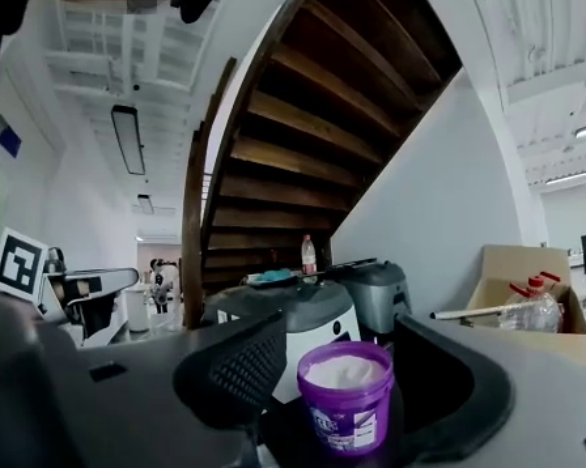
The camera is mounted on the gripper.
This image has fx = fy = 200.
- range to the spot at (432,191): 1.228m
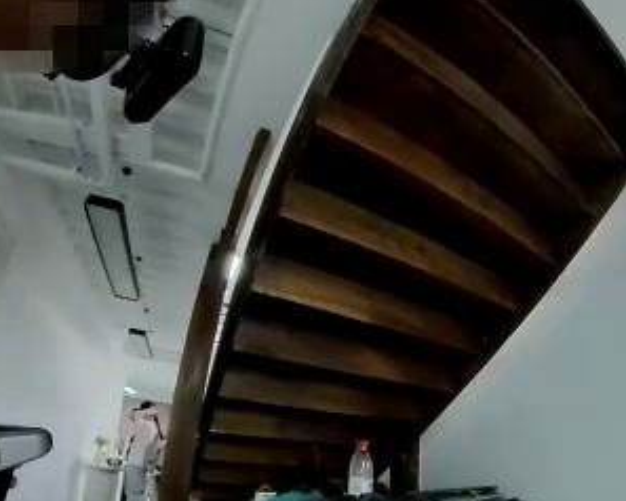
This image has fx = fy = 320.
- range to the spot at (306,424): 1.537m
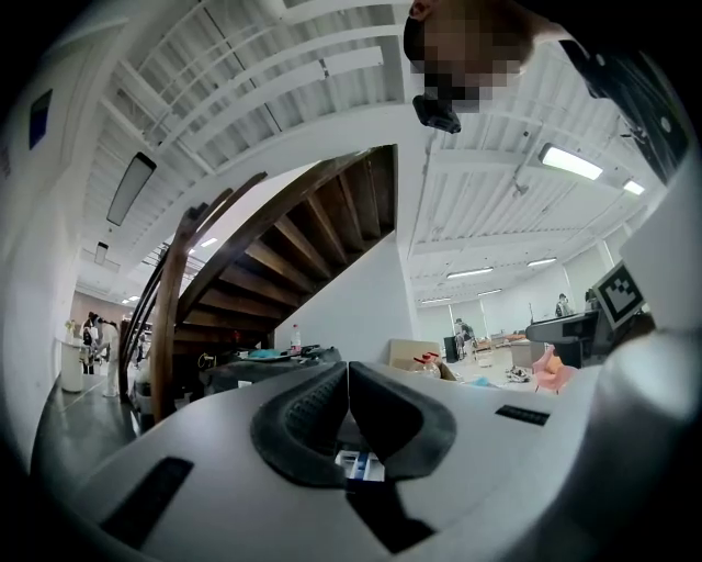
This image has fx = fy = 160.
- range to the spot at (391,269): 2.071m
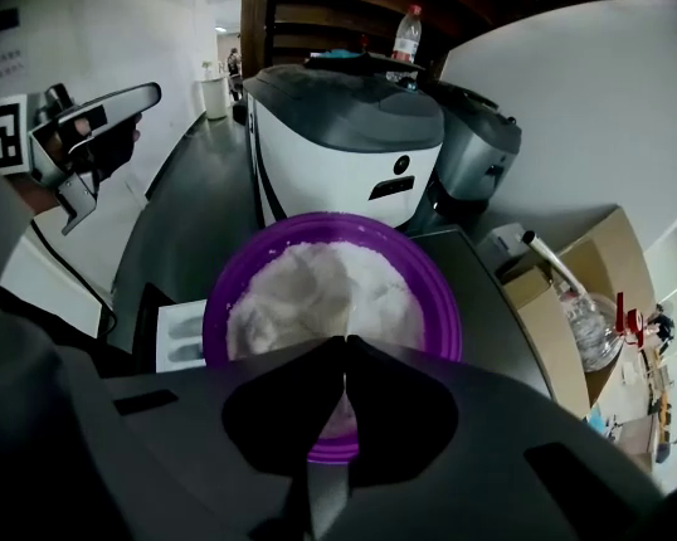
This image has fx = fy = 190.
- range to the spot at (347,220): 0.160m
